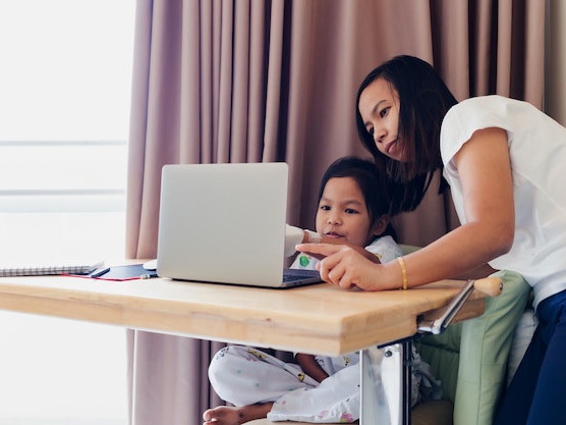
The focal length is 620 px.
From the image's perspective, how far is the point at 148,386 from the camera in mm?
1754

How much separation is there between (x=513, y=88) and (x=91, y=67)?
131 cm

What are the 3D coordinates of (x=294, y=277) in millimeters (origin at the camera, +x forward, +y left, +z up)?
(1087, -21, -114)

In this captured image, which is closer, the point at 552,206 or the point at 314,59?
the point at 552,206

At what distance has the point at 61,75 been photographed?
6.66ft

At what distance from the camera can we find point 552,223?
3.66ft

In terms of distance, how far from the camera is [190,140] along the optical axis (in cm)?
173

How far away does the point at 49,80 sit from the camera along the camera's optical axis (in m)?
2.03

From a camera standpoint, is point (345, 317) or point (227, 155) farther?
point (227, 155)

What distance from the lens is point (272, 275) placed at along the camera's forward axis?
3.23ft

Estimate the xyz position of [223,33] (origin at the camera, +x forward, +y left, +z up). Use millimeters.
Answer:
(1731, 165, 497)

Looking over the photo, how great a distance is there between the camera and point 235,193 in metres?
1.01

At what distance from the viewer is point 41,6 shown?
204 centimetres

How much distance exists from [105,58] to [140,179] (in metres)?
0.51

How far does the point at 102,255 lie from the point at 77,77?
58cm

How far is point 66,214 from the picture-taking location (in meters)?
2.03

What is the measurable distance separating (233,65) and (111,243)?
28.0 inches

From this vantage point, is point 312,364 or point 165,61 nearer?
point 312,364

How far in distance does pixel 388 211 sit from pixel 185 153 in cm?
58

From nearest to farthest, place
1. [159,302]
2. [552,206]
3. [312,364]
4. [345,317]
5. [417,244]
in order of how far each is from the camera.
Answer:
[345,317] < [159,302] < [552,206] < [312,364] < [417,244]

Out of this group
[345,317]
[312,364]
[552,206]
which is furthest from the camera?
[312,364]

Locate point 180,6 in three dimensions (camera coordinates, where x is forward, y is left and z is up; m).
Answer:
(1.81, 0.30, 0.59)

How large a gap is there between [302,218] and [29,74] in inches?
39.9
